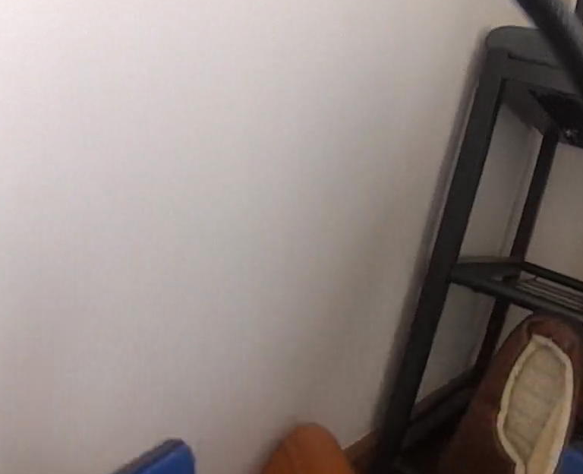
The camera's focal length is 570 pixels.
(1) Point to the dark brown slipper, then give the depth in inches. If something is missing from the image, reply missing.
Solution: (511, 456), 15.6 inches
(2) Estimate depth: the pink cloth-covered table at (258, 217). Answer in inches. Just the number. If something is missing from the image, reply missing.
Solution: missing
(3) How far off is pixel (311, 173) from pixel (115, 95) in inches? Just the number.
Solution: 6.0
